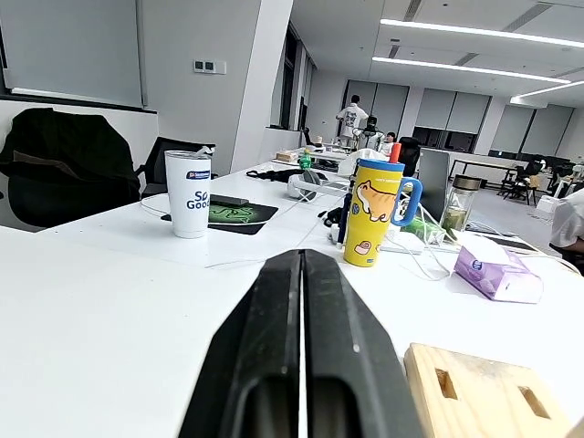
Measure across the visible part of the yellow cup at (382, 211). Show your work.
True size ≈ 19.9 cm
Endpoints: (372, 265), (392, 163)
Size in pixels = √((392 − 372)² + (265 − 163)²) = 104 px
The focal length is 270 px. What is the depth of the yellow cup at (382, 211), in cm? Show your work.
Distance = focal length × true size ÷ size in pixels = 270 × 19.9 ÷ 104 = 51.7 cm
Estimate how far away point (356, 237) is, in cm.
54.0
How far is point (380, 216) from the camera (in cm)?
51.3
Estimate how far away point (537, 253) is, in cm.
75.7
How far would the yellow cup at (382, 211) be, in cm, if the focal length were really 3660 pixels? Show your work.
Distance = focal length × true size ÷ size in pixels = 3660 × 19.9 ÷ 104 = 700.3 cm
